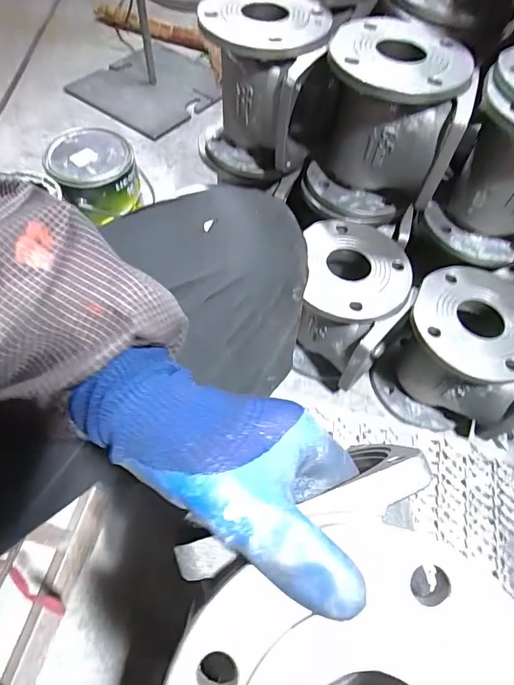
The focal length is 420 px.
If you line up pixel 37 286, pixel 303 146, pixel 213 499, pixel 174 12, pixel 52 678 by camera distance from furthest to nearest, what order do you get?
pixel 174 12
pixel 303 146
pixel 52 678
pixel 37 286
pixel 213 499

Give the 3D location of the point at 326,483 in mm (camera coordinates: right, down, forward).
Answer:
(35, 71, 213)

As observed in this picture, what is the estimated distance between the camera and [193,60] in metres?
1.111

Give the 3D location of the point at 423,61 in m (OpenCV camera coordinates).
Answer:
(0.197, -0.333, 0.494)

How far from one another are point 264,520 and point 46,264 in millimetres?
173

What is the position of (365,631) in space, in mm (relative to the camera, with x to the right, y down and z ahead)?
(48, 128, 189)

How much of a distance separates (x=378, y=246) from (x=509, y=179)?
17.8 centimetres

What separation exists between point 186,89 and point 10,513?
1152 mm

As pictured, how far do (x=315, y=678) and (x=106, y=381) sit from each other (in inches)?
6.28

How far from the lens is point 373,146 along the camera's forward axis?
0.567 meters

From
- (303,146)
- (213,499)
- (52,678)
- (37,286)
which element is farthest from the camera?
(303,146)

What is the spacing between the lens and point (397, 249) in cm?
63.2

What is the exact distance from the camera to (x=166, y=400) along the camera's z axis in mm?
198

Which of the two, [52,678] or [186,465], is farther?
[52,678]

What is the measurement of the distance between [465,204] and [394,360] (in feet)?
0.883

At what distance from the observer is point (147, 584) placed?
1.869 feet

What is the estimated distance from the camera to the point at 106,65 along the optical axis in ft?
3.844

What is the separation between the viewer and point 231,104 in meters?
0.648

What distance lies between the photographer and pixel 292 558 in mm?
177

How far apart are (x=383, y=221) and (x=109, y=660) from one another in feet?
2.298

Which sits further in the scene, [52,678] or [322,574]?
[52,678]

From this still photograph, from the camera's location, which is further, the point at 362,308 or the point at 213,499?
the point at 362,308

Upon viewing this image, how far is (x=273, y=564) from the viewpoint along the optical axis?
0.577 ft
